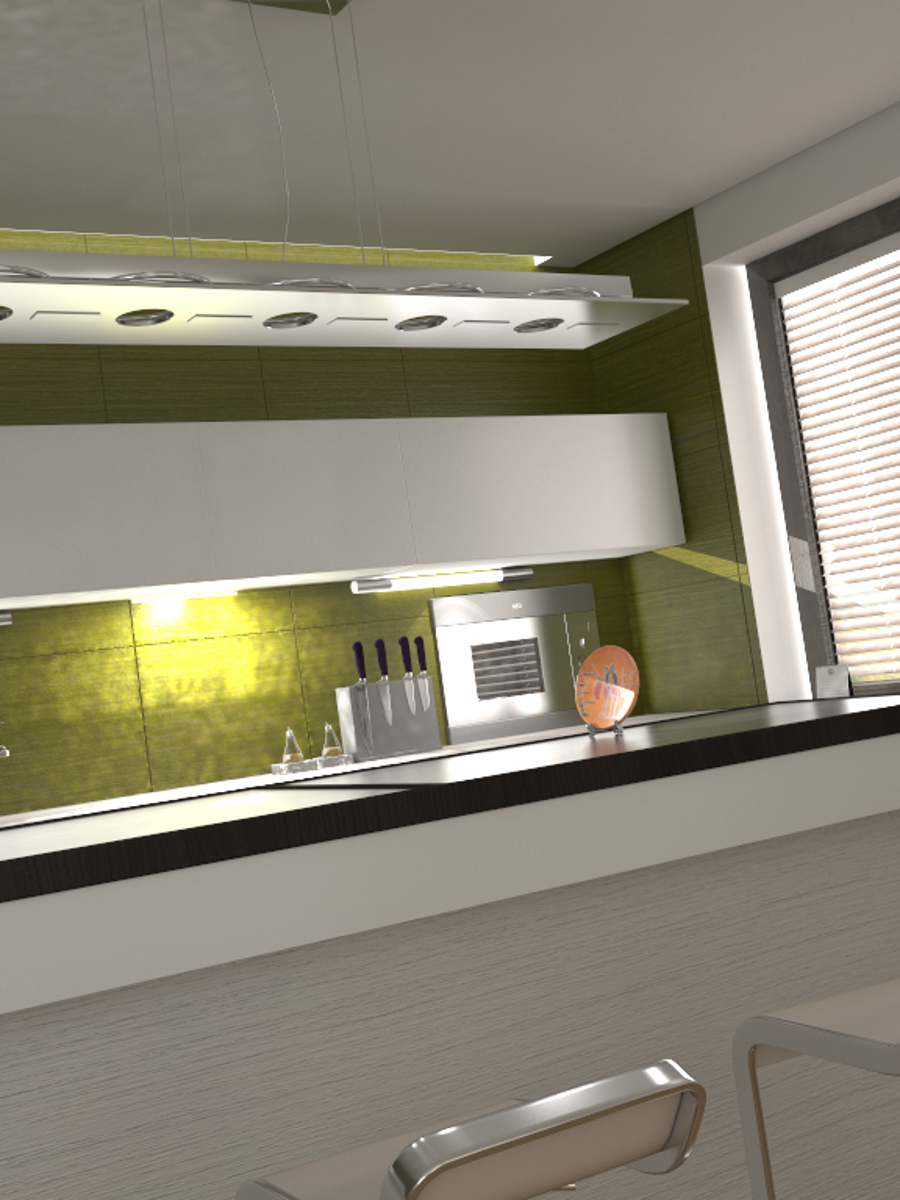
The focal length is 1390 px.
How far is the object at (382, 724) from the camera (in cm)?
415.0
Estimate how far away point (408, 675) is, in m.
4.15
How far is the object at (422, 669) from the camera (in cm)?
417.6
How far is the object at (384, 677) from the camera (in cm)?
410.9
